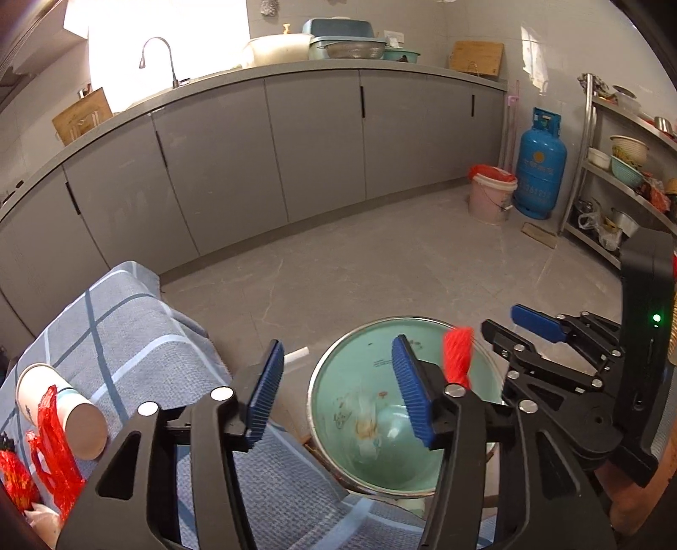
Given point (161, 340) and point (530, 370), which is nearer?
point (530, 370)

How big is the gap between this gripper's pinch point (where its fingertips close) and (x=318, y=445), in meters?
0.146

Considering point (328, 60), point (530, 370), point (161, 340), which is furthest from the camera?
point (328, 60)

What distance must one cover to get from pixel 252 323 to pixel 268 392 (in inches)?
31.88

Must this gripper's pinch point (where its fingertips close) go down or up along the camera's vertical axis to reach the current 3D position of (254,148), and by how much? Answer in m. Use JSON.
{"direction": "up", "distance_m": 0.526}

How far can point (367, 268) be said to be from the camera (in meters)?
1.012

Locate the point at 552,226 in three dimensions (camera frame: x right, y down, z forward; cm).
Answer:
(132.8, -31.6, 116.4)

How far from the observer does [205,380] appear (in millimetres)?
175

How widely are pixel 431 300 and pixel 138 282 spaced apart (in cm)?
83.8

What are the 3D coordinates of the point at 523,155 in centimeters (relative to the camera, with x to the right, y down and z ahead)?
(107.6, -69.9, 109.1)

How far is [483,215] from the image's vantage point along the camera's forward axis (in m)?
1.186

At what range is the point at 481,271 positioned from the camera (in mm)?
942

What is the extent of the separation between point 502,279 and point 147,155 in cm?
143.7

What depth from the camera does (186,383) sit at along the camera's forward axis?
6.48 inches

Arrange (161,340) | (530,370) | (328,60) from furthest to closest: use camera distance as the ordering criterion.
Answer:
(328,60) → (161,340) → (530,370)

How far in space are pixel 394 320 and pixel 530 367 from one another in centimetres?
21.6

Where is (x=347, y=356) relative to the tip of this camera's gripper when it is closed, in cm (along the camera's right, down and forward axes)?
(1.5, 6.3, 18.6)

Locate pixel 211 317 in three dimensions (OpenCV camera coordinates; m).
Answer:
(-0.457, 0.145, 0.883)

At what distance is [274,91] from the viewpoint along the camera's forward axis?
76.6 cm

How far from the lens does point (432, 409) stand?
0.238 feet

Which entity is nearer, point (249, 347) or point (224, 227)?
point (249, 347)

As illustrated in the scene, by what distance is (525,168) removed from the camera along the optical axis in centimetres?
110.3

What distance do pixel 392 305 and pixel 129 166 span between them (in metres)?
1.081

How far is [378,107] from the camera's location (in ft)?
3.209

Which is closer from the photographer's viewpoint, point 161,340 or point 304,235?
point 161,340

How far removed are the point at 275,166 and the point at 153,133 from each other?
0.514 m

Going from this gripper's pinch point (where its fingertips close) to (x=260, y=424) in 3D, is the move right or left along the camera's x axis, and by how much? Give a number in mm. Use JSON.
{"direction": "left", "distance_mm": 25}
